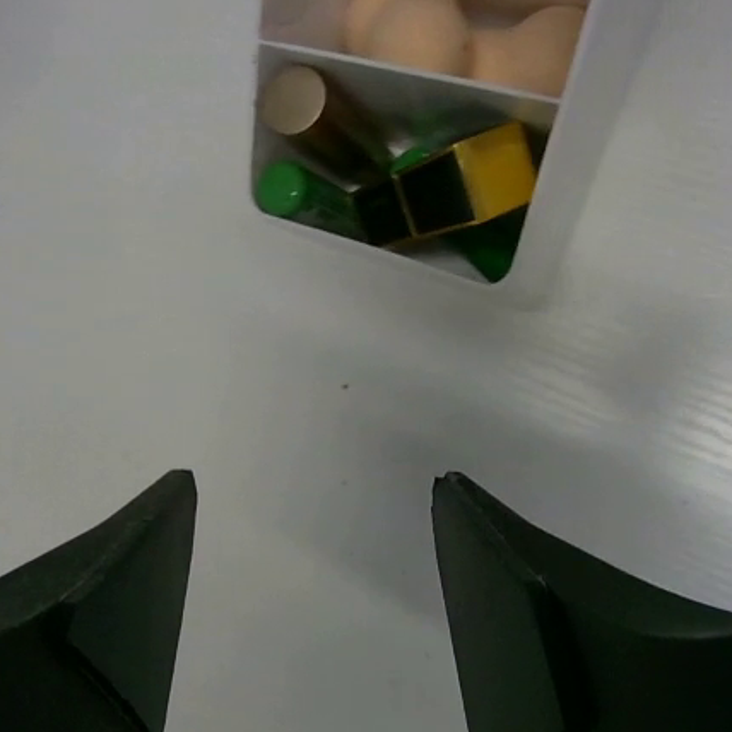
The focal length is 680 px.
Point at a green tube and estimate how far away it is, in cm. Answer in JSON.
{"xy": [291, 194], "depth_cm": 21.5}
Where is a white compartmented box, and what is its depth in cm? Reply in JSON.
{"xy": [303, 14], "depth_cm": 20.9}
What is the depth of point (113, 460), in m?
0.336
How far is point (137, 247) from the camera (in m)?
0.330
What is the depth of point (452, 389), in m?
0.265
